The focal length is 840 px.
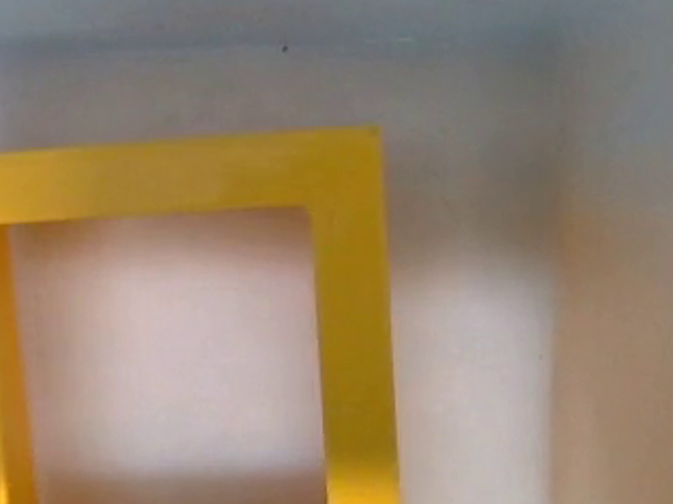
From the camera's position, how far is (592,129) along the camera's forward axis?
0.404 feet

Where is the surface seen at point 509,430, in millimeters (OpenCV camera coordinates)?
(29, 31, 145)

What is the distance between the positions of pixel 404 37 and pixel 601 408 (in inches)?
2.49

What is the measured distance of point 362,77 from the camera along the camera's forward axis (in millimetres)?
139

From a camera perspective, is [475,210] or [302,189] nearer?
[302,189]

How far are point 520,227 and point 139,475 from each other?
79 millimetres

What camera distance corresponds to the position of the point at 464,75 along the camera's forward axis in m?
0.139

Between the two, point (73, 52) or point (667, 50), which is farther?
point (73, 52)

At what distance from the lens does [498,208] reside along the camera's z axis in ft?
0.470

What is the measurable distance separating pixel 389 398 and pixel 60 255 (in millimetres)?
67

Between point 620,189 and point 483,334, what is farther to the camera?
point 483,334

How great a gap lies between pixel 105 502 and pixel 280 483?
0.104ft

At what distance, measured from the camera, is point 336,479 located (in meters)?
0.111

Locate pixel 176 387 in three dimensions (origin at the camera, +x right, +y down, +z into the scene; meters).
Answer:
(-0.028, 0.024, 0.145)

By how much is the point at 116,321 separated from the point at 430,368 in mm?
55

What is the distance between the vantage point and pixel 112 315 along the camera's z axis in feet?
0.474

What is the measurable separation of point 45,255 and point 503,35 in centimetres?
8.5

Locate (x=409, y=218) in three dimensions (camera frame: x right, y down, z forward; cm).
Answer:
(1.2, -0.6, 14.4)

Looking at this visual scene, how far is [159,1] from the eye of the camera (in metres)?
0.110

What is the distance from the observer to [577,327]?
136 millimetres

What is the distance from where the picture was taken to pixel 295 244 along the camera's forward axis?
14.4 centimetres
